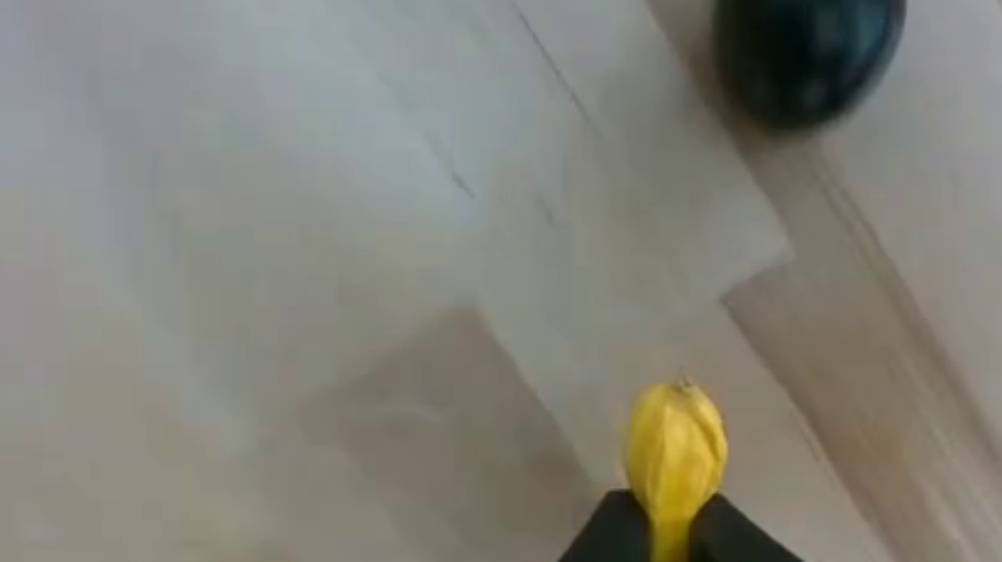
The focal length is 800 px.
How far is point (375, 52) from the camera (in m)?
0.11
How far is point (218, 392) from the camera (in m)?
0.12
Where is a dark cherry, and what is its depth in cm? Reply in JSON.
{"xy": [810, 13], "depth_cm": 9.3}
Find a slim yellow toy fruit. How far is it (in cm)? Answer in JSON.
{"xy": [678, 445], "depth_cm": 10.4}
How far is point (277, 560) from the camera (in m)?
0.12
